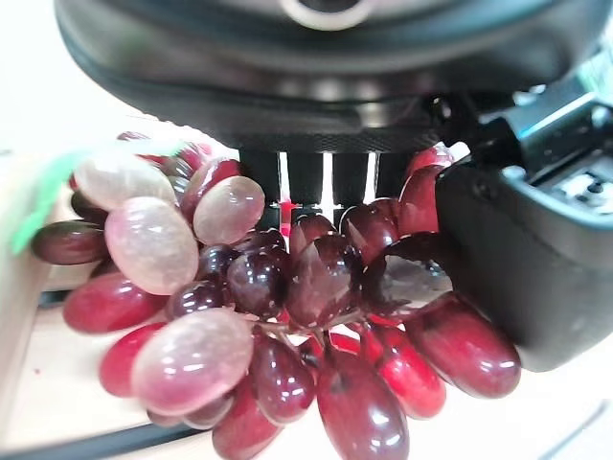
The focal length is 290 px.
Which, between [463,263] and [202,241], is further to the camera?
[202,241]

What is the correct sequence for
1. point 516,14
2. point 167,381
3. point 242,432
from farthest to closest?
point 242,432
point 167,381
point 516,14

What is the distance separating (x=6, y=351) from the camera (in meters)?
0.10

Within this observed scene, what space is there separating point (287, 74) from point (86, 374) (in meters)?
0.14

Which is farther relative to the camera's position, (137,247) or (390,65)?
(137,247)

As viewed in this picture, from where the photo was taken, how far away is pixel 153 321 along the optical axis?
0.09 m

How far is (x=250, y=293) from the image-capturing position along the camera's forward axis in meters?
0.08

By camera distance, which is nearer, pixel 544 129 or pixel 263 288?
pixel 544 129

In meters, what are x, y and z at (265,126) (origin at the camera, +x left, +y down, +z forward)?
(0.011, -0.024, 0.060)

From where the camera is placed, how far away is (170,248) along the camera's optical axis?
82 millimetres

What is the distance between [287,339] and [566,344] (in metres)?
0.07

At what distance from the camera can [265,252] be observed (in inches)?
3.35

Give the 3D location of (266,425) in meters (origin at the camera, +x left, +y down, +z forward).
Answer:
(0.016, 0.055, 0.086)

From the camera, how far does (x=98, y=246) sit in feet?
0.35

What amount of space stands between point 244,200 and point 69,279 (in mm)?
101

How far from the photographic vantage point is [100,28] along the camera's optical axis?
0.04 meters

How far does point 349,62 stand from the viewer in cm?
4.6

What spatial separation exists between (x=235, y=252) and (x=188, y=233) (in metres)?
0.01

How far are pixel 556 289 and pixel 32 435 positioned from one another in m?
0.17

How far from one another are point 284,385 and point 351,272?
0.106 ft

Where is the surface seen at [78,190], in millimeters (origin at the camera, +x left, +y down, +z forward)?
(88, -18, 105)

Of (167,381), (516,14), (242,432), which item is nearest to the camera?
(516,14)

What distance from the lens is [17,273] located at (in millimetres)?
113
